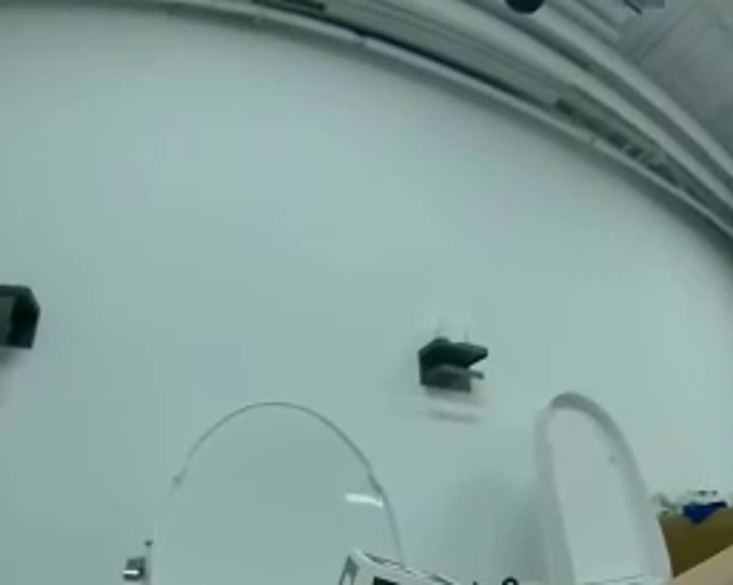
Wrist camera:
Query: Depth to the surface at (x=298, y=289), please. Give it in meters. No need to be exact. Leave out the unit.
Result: 1.11
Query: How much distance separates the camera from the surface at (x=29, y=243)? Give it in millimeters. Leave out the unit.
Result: 870
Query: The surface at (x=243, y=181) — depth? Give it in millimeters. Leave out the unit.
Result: 1229
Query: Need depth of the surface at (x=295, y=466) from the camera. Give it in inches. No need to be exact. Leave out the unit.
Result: 23
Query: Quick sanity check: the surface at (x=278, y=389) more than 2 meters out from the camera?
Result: no
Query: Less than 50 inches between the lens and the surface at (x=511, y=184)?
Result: no
